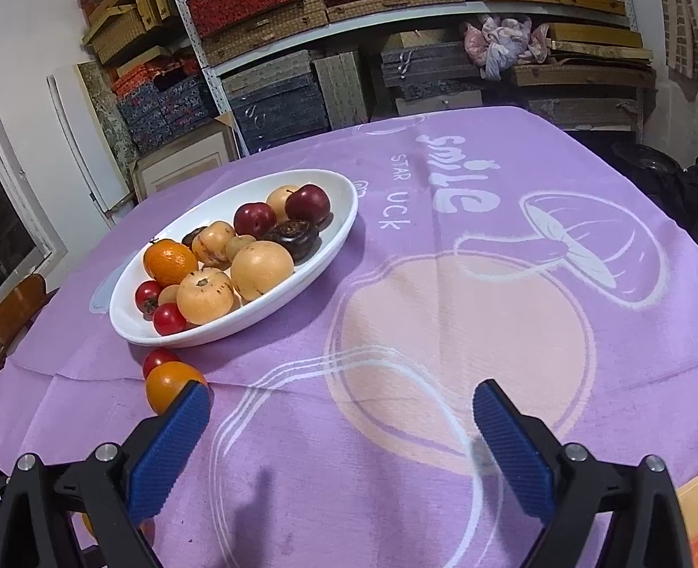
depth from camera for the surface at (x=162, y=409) 0.156 m
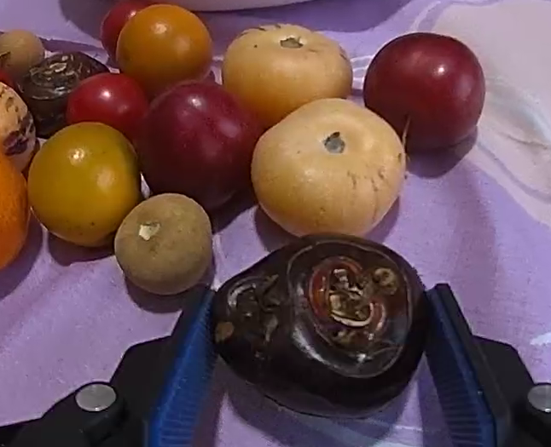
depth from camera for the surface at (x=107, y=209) 0.147 m
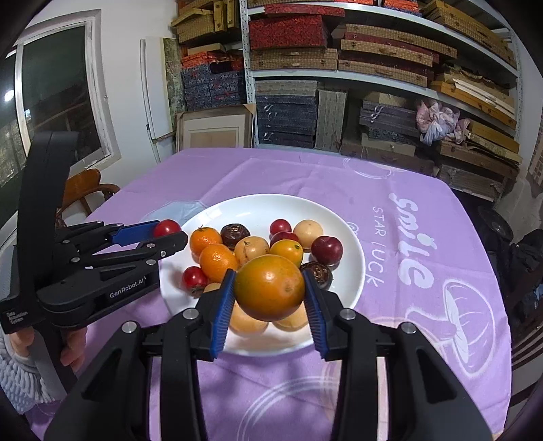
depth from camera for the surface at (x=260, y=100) 1.179 m
